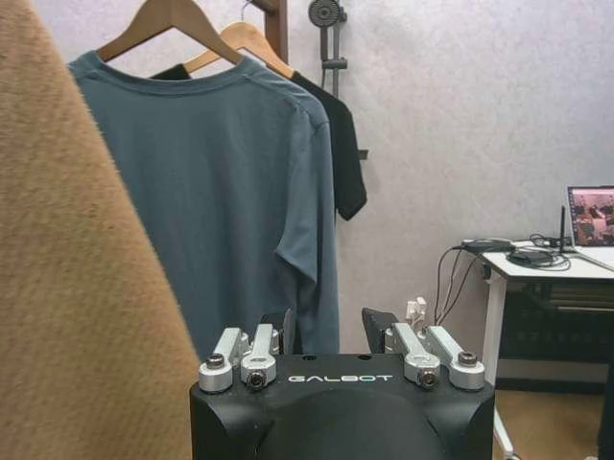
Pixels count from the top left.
Of the two, the surface at (547, 284) and the surface at (548, 69), the one nearest the camera is the surface at (547, 284).
From where the picture was taken, the surface at (295, 137) is about 58 centimetres away.
Seen from the camera, the surface at (482, 116) lies at a depth of 160 centimetres.
From the surface at (482, 116) to the surface at (80, 385) it is 176 centimetres.
Looking through the camera, the surface at (572, 21) is about 150 centimetres away.
The actual distance between the surface at (295, 137) and the surface at (548, 69) is close to 149 centimetres.
